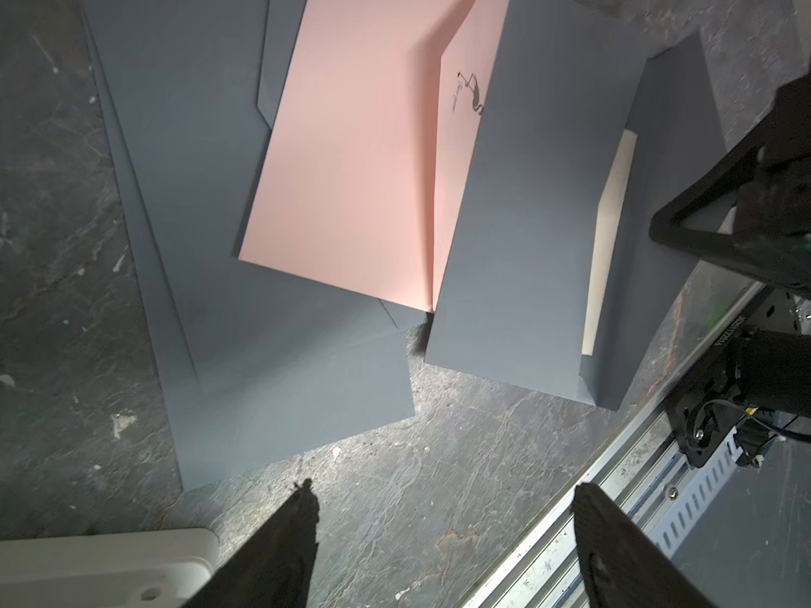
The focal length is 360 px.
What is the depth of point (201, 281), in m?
0.16
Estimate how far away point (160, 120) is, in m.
0.15
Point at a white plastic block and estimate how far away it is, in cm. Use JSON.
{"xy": [72, 572], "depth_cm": 12.8}
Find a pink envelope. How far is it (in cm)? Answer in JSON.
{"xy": [345, 167], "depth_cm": 17.9}
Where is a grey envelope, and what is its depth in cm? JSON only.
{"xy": [534, 221], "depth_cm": 22.5}
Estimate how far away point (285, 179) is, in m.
0.17
